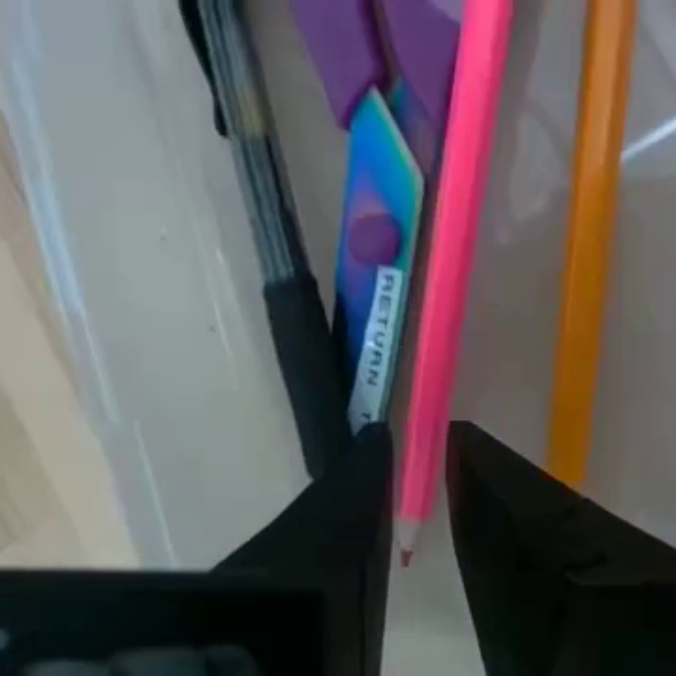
Give me the range from the camera to the pink-red pencil at pixel (474, 47). Answer in cm.
9.8 centimetres.
Are the gripper fingertips closer than 8.3 centimetres to the orange pencil at pixel (594, 186)? Answer yes or no.
Yes.
Relative to the gripper's current aim, how far over and up or down is the pink-red pencil at pixel (474, 47)? Answer in cm.
0.8 centimetres right, 6.6 centimetres up.
